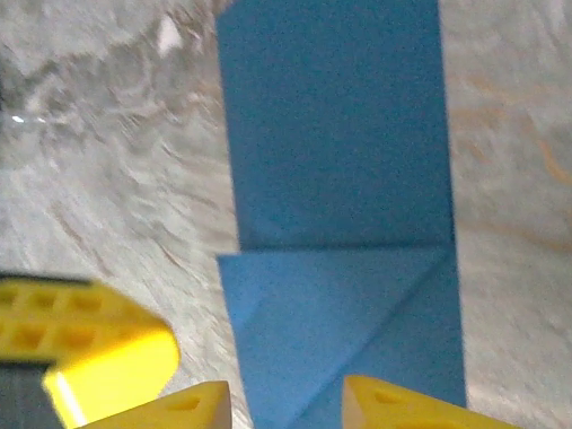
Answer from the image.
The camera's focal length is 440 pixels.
Input: Distance of the spot at pixel (75, 217) from the lens? Give it in cm. Roughly is fine. Don't use digits.
Output: thirty-four centimetres
Input: The spot at pixel (564, 38) from the spot at pixel (19, 191), distance? Give it in cm. Roughly is fine. Don't use digits.
Output: forty-eight centimetres
Input: Q: distance between the spot at pixel (222, 7) and the spot at pixel (42, 341)? Give it in cm. Roughly is fine. Don't use digits.
Output: fourteen centimetres
Input: How far into the scene is the spot at pixel (234, 263), counting from the camera? Give it in cm. Roughly is fine. Don't use digits.
Output: twenty centimetres
Input: Range to the spot at pixel (222, 7)? Give it in cm. Roughly is fine. Don't use digits.
Output: eighteen centimetres
Input: Relative to the camera, is the spot at pixel (19, 191) farther off than the spot at pixel (564, 38)? Reply YES or NO.
Output: YES
Input: How far does the spot at pixel (42, 341) lie from the point of view of this shot? Give it in cm. Roughly is fine. Don't use digits.
Output: twelve centimetres
Input: What's the camera depth reading for the spot at pixel (25, 23)? Give it in cm. Roughly is fine. Don't use digits.
Output: thirty-seven centimetres
